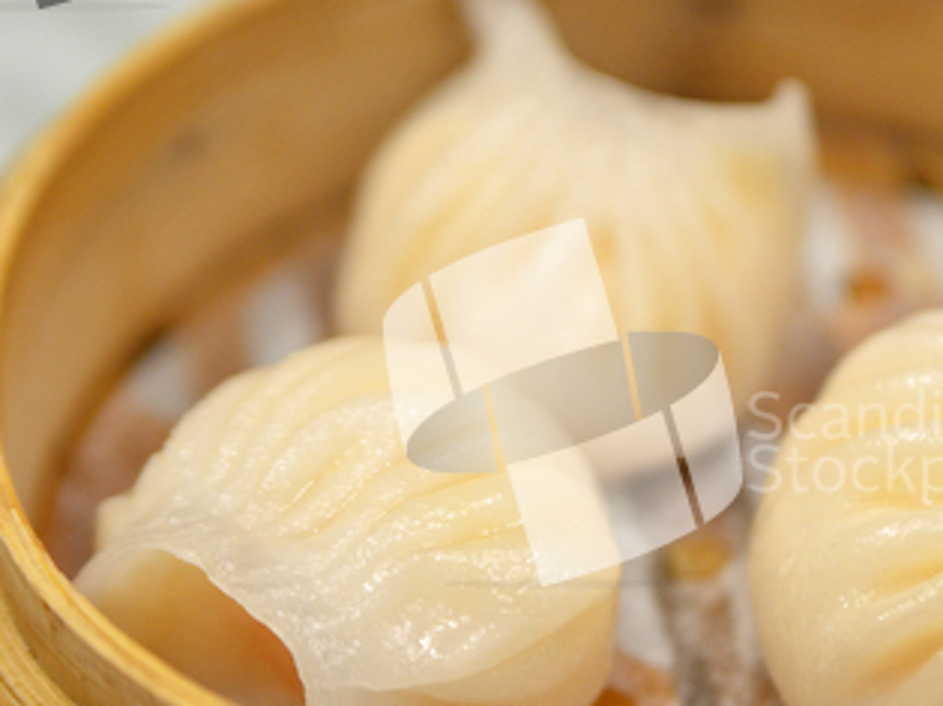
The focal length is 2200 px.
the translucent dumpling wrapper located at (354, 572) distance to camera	205 mm
